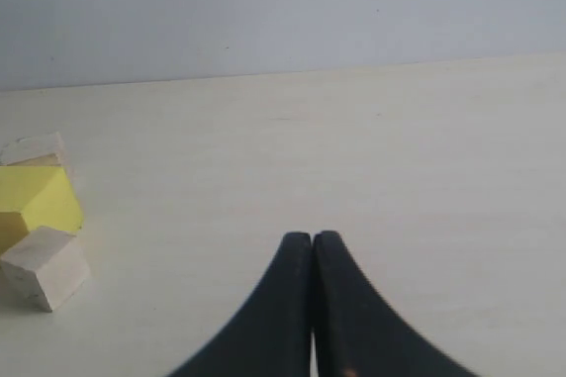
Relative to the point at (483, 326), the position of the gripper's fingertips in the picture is higher.
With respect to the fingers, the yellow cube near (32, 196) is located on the left.
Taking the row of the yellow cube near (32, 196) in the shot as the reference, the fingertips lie below it.
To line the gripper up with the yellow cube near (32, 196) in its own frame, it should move 21.1 centimetres to the left and 10.6 centimetres down.
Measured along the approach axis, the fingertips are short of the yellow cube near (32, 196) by 24.2 centimetres.
